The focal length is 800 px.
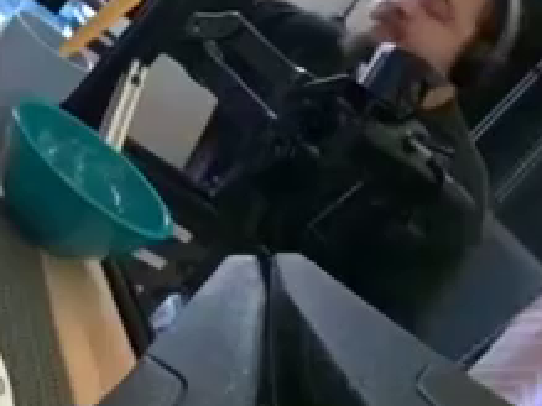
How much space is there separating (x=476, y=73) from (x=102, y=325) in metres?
0.907

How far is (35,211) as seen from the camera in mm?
552

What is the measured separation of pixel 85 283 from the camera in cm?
59.0

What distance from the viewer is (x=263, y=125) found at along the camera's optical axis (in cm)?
90.1

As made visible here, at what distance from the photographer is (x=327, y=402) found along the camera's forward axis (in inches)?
3.06

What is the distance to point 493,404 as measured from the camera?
7.0 cm

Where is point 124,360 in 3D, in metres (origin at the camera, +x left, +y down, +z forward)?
(0.101, 0.106, 0.546)

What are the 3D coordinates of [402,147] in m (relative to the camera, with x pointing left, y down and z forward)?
(-0.134, -0.059, 0.854)

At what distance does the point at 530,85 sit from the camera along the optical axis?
2974mm

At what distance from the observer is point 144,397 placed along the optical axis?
0.067 meters

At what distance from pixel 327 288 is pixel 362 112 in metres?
0.759

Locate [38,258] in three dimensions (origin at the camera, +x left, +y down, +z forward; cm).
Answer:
(16.7, 4.0, 56.1)

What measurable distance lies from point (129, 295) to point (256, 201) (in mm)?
338

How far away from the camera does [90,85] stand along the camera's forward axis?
784 millimetres

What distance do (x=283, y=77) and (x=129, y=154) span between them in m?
0.192

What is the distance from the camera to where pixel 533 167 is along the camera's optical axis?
2.818m
